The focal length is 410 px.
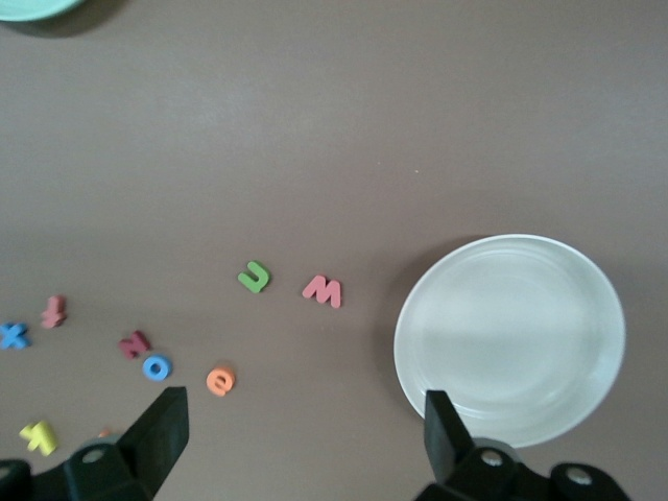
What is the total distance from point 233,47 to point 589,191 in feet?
1.09

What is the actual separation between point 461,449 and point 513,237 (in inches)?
10.05

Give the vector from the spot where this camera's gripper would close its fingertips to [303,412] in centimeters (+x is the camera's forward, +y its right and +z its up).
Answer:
(23.8, -2.3, -10.0)

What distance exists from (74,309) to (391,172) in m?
0.34

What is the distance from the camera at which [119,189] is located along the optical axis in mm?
372

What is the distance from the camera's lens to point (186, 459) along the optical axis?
42.0cm

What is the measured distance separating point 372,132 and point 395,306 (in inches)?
6.23

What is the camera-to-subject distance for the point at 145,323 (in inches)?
15.53

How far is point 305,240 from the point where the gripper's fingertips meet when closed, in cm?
21.9

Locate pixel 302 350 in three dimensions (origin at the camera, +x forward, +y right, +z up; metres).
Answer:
(0.390, -0.033, -0.095)

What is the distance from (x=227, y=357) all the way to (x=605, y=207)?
1.226 ft

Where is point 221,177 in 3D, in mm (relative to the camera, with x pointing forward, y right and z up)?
(364, -104, 67)

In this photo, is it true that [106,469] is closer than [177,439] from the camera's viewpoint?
Yes

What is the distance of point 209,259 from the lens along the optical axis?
379mm

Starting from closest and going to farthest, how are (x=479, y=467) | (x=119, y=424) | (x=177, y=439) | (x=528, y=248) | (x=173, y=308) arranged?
1. (x=479, y=467)
2. (x=177, y=439)
3. (x=528, y=248)
4. (x=173, y=308)
5. (x=119, y=424)

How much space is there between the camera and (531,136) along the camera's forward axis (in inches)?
13.45

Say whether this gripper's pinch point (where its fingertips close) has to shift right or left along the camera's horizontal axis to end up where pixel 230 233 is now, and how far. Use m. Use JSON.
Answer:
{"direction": "left", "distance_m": 0.088}

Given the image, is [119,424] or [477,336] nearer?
[477,336]

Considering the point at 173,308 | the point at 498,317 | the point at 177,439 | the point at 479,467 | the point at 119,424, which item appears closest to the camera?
the point at 479,467

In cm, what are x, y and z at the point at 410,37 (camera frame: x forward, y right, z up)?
(33.4, 6.2, 17.9)

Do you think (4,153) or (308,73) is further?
(4,153)

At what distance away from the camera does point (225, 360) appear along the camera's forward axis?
1.301 feet

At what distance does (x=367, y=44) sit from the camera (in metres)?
0.34

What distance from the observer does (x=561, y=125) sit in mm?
339

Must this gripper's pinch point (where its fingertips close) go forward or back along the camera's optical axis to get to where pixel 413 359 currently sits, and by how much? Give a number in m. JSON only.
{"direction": "forward", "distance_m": 0.208}

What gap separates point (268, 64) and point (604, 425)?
45.7cm

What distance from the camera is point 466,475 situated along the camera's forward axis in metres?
0.10
